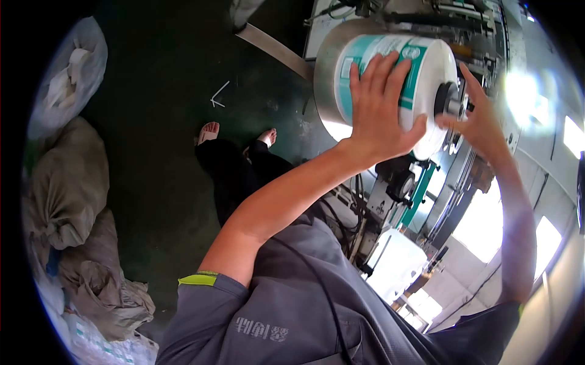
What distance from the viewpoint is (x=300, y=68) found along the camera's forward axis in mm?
298

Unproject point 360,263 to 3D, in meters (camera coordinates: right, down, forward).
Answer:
(0.368, 0.499, 1.207)

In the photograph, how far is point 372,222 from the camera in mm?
1124

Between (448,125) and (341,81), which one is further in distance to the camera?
(341,81)

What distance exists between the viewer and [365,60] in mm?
247

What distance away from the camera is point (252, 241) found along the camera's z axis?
0.909ft

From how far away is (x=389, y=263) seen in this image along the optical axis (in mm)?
1076

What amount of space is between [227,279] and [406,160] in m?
0.921

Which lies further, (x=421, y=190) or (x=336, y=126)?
(x=421, y=190)

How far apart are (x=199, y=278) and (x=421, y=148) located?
15.84 inches

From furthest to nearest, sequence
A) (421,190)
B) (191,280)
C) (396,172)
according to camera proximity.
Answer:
(421,190) → (396,172) → (191,280)

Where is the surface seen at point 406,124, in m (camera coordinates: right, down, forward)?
(0.146, -0.099, 0.234)

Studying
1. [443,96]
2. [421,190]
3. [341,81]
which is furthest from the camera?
[421,190]

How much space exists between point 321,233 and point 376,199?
71.6 cm

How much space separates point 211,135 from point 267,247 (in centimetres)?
97.4

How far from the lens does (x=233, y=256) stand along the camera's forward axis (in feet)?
0.785

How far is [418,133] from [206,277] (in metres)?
0.341

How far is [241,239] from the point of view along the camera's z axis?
260mm

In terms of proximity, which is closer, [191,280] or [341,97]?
[191,280]

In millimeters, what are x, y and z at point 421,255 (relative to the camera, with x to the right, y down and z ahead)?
(699, 386, 944)

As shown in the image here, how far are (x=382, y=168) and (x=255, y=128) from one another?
85.4 centimetres

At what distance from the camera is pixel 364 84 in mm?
237

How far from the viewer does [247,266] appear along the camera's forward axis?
0.790 feet
